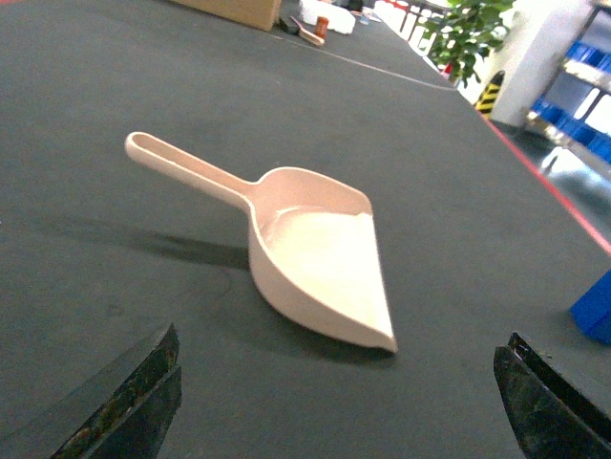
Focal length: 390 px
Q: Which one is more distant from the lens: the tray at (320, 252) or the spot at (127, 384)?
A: The tray at (320, 252)
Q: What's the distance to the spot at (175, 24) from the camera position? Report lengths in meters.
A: About 1.064 meters
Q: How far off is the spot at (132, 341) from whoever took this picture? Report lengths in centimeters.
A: About 29.6 centimeters
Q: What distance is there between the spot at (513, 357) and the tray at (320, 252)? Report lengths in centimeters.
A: About 34.2 centimeters
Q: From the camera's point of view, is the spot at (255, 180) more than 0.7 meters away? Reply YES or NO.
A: NO
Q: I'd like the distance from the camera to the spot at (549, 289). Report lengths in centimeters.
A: About 51.6 centimeters
